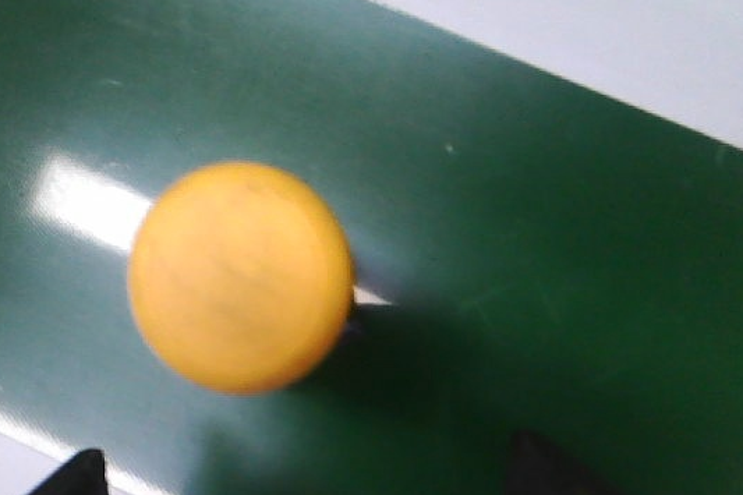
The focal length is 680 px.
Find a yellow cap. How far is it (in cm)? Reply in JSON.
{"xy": [241, 278], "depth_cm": 9.7}
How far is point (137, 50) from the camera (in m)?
0.191
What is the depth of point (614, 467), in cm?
17.8
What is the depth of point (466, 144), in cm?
18.3
